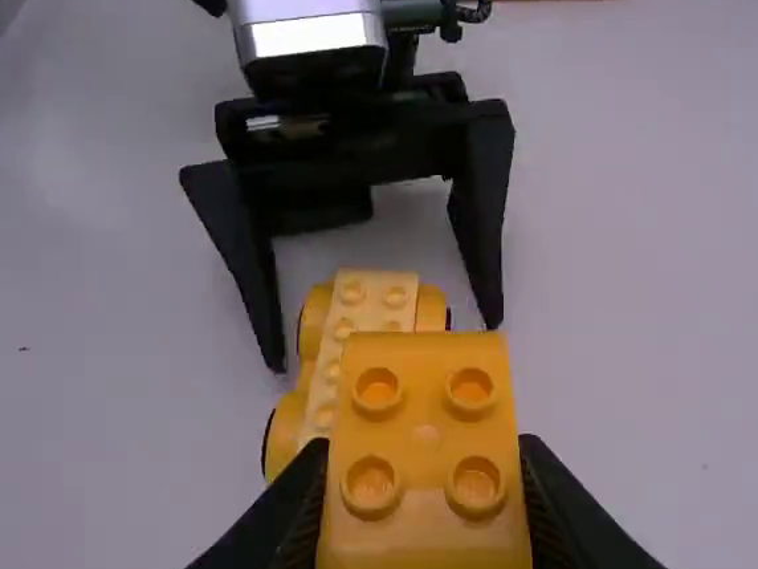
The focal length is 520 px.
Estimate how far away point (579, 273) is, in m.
0.253
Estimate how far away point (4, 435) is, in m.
0.195
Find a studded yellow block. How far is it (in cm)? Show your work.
Pixel: (426, 495)
Endpoints: (329, 460), (518, 460)
Size in pixels = 518 - 329 = 189 px
Real size ≈ 3.1 cm
Depth = focal length · real size / size in pixels = 520 · 3.1 / 189 = 8.5 cm
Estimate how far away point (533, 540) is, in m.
0.078
